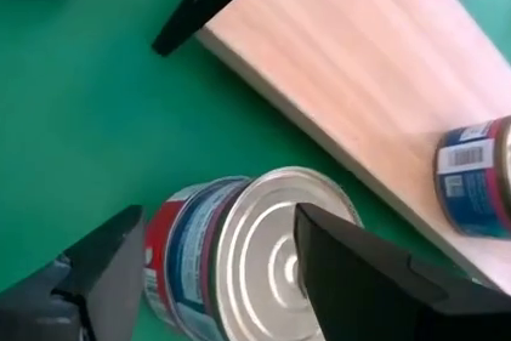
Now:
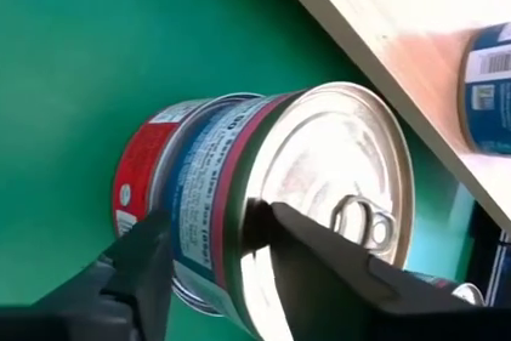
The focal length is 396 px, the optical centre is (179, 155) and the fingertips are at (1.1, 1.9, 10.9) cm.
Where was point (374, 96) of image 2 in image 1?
[322, 178]
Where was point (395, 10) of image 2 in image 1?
[363, 118]
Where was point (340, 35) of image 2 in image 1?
[316, 136]
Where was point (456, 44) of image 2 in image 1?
[427, 143]
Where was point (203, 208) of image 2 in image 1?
[195, 258]
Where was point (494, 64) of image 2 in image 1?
[458, 159]
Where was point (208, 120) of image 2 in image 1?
[203, 198]
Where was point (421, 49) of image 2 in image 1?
[393, 147]
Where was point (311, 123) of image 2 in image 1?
[272, 196]
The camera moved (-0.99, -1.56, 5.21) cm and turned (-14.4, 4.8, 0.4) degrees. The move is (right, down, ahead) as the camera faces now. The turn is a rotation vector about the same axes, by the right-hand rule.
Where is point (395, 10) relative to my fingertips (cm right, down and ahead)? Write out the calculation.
In image 1: (363, 118)
Lens distortion: small
Without the rotation = (363, 118) rotated by (14.4, -4.8, -0.4) degrees = (332, 15)
Disparity in x = 332 − 395 = -63 px
Pixels from centre = 332 − 179 = 153 px
Depth = (focal length × move right − pixels from centre × move ahead) / disparity = (396 × (-0.99) − 153 × 5.21) / (-63) = (-392.04 − 797.13) / (-63) = -1189.17 / (-63) = 18.9 cm
Right of the camera = (x − centre x) × depth / focal length = (395 − 179) × 18.9 / 396 = 10.3 cm
Down from the camera = (y − centre y) × depth / focal length = (10 − 155) × 18.9 / 396 = -6.9 cm
From the fingertips = (right, down, depth) − fingertips = (10.3, -6.9, 18.9) − (1.1, 1.9, 10.9) = (9.2, -8.8, 8.0) cm
Would closing now pinch that exact spot? no
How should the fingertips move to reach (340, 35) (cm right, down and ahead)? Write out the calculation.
In image 1: (316, 136)
Lens distortion: small
Without the rotation = (316, 136) rotated by (14.4, -4.8, -0.4) degrees = (284, 34)
Disparity in x = 284 − 340 = -56 px
Pixels from centre = 284 − 179 = 105 px
Depth = (focal length × move right − pixels from centre × move ahead) / disparity = (396 × (-0.99) − 105 × 5.21) / (-56) = (-392.04 − 547.05) / (-56) = -939.09 / (-56) = 16.8 cm
Right of the camera = (x − centre x) × depth / focal length = (340 − 179) × 16.8 / 396 = 6.8 cm
Down from the camera = (y − centre y) × depth / focal length = (35 − 155) × 16.8 / 396 = -5.1 cm
From the fingertips = (right, down, depth) − fingertips = (6.8, -5.1, 16.8) − (1.1, 1.9, 10.9) = (5.7, -7.0, 5.9) cm
Would closing now pinch that exact spot? no
